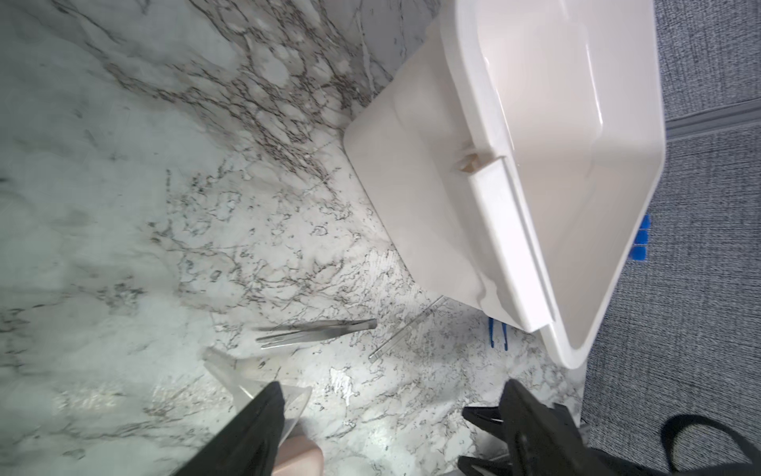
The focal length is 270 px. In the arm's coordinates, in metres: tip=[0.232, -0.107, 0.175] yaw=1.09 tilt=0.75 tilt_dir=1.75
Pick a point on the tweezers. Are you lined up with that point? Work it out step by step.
Tweezers: pixel (331, 331)
Where the gripper would land if lowered vertically: (273, 302)
Error right in the image ≈ 0.052 m
Error up in the image ≈ -0.034 m
Image right, in the arm's axes = (cos(yaw), sin(yaw)) = (cos(1.09), sin(1.09)) = (0.462, 0.887)
Image up, in the arm's axes = (-sin(yaw), cos(yaw)) = (-0.887, 0.462)
Move = error right × image right + error up × image up = 0.052 × (0.462, 0.887) + (-0.034) × (-0.887, 0.462) = (0.054, 0.030) m
New position = tip + move = (0.232, -0.107) + (0.054, 0.030) = (0.286, -0.077) m
Distance to move = √(0.054² + 0.030²) = 0.062 m
Lined up (within 0.02 m)? 0.062 ≥ 0.02, so no
